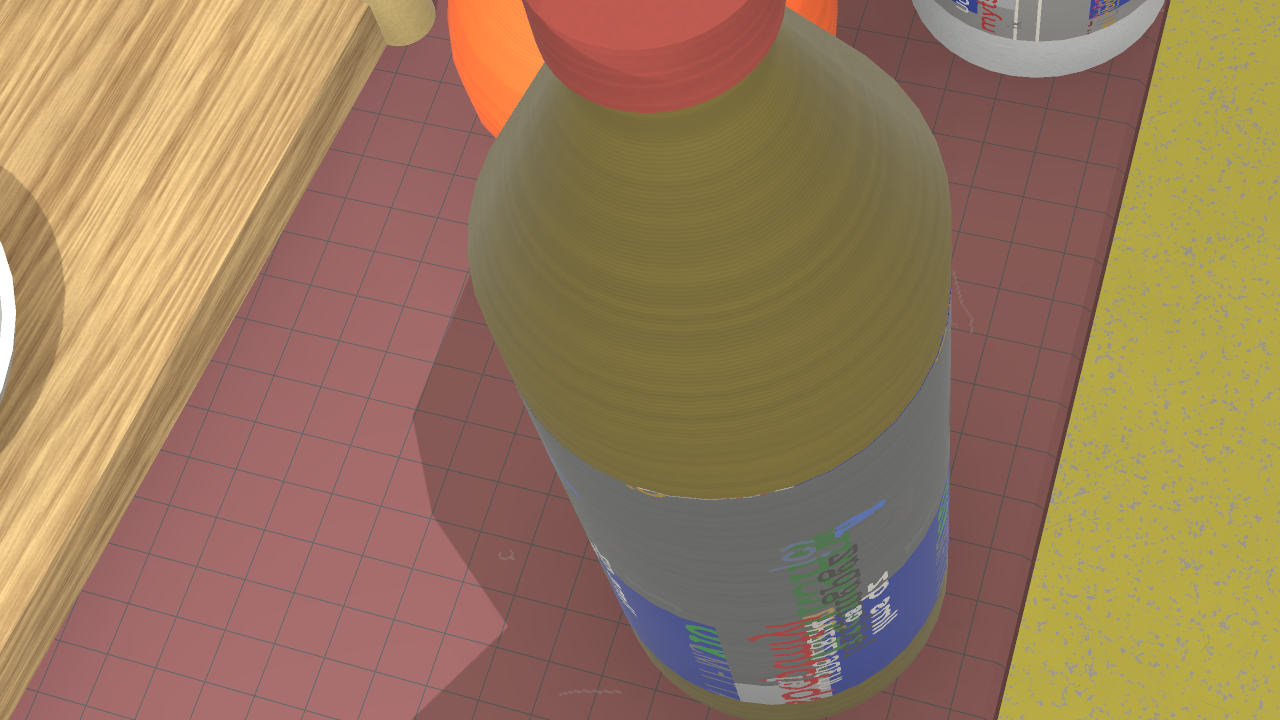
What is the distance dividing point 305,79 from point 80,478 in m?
0.106

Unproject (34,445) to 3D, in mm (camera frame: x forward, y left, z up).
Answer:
(433, 131, -19)

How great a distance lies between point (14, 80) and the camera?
47.5 cm

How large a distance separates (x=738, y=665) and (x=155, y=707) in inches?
5.28

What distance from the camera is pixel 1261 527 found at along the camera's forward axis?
1124 millimetres

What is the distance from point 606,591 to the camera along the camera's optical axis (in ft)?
1.378

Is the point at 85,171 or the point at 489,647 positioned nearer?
the point at 489,647

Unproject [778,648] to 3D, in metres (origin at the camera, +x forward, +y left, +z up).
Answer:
(0.355, -0.025, -0.051)

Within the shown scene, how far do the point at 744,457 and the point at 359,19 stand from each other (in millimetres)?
231

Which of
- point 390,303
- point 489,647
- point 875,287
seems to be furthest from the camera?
point 390,303

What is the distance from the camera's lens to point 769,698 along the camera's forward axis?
15.18 inches

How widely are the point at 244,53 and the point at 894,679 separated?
0.685ft

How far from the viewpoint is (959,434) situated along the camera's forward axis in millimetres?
424

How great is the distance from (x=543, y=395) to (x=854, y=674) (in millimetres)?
132

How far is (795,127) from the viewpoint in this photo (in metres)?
0.244

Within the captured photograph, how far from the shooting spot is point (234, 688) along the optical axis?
1.385 ft

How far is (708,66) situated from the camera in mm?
221

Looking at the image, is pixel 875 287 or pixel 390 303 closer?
pixel 875 287

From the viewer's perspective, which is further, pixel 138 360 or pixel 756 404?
pixel 138 360

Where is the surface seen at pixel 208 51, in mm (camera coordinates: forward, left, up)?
(471, 101, 73)

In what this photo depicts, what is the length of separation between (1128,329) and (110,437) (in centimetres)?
85.5

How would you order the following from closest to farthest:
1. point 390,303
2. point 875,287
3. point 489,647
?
1. point 875,287
2. point 489,647
3. point 390,303

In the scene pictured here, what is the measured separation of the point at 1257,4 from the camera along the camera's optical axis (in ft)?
4.146
